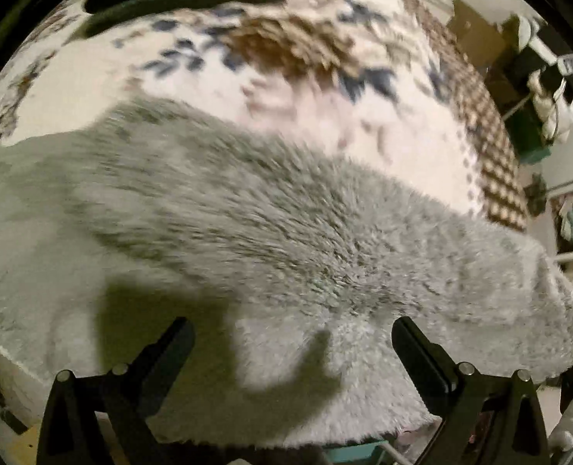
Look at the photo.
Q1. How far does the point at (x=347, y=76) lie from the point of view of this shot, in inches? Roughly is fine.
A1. 8 in

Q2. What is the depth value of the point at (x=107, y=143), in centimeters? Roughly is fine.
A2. 16 cm

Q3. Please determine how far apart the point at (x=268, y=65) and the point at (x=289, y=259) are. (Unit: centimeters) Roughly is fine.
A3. 19 cm

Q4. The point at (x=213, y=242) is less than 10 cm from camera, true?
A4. no

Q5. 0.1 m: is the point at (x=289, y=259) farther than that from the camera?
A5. yes

